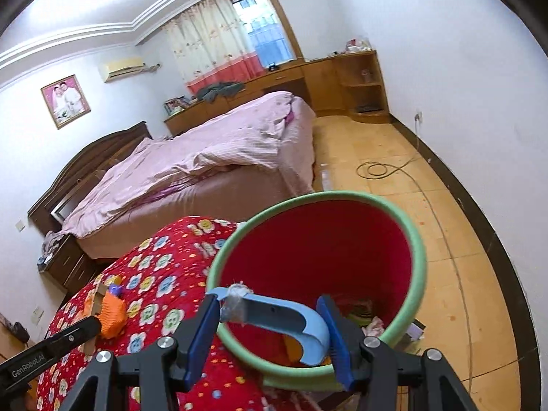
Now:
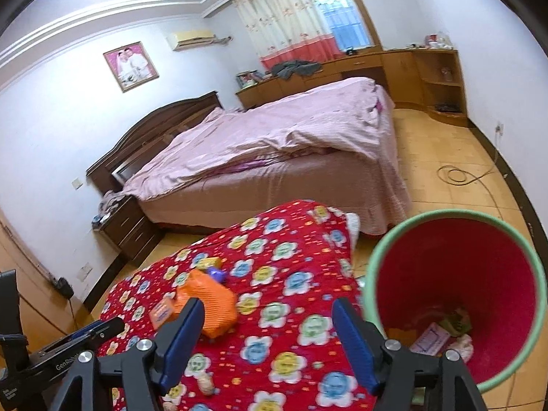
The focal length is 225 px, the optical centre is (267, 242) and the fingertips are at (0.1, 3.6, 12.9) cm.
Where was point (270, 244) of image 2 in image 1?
[155, 258]
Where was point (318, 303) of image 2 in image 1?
[176, 300]
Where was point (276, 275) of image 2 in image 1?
[153, 282]
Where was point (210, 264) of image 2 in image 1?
[112, 282]
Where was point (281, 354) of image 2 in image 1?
[150, 344]
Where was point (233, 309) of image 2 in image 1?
[122, 314]
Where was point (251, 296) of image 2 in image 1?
[137, 302]
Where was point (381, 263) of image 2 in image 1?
[227, 256]
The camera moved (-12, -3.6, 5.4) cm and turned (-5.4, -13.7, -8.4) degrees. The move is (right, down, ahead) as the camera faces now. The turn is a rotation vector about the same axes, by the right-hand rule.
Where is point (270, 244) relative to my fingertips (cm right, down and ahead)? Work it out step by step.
In image 1: (155, 258)
Lens distortion: too large to triangulate
Depth: about 37.8 cm
Right of the camera = (x - centre x) * depth / focal length = (270 - 267) * 37.8 / 225 = 0.5 cm
Down from the camera = (y - centre y) * depth / focal length = (244 - 242) * 37.8 / 225 = 0.3 cm
From the fingertips = (right, down, depth) - fingertips = (0.5, 0.3, 37.8) - (0.1, 3.6, 12.9) = (0.4, -3.3, 24.9) cm
Between the fingers? no
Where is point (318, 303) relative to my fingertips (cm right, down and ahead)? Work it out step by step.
In image 1: (176, 300)
Lens distortion: too large to triangulate
Depth: about 25.5 cm
Right of the camera: about 6.0 cm
Down from the camera: about 7.2 cm
From the fingertips = (right, down, depth) - fingertips = (6.0, 7.2, 25.5) - (0.1, 3.6, 12.9) = (5.9, 3.6, 12.6) cm
Between the fingers? no
